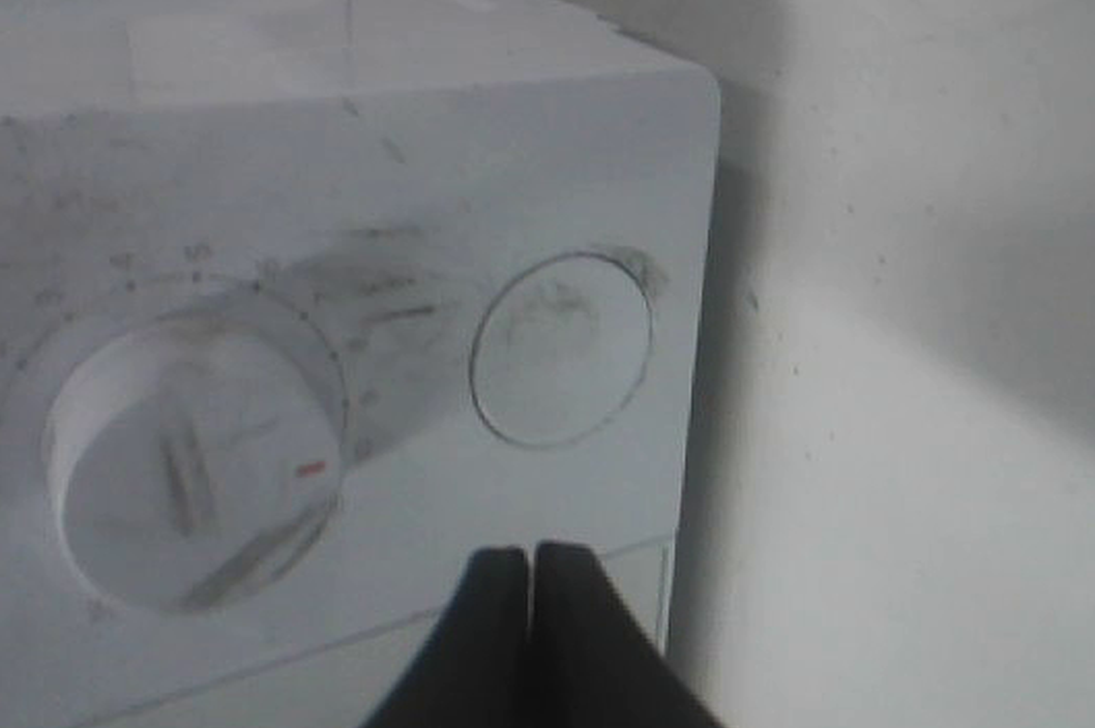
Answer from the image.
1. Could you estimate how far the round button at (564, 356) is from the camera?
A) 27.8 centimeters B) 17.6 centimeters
B
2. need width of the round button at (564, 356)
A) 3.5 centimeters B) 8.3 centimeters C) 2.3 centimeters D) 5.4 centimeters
A
